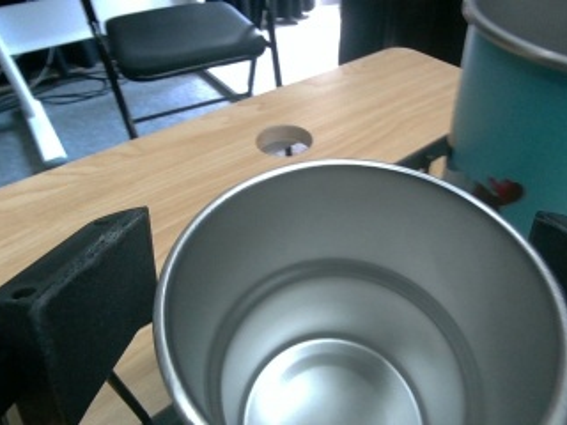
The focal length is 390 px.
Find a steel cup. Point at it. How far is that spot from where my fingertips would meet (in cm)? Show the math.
Where the fingertips would meet: at (336, 234), depth ≈ 11.2 cm
Steel cup: at (360, 293), depth ≈ 10.1 cm
Ahead = object depth - fingertip depth = 10.1 - 11.2 = -1.1 cm
Right of the fingertips ≈ 0.5 cm
Down from the fingertips ≈ 1.5 cm
Total distance = √(ahead² + right² + down²) = √((-1.1)² + 0.5² + 1.5²) = 1.9 cm
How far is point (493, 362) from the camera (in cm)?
7.9
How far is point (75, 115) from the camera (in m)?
1.513
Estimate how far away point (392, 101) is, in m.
0.386
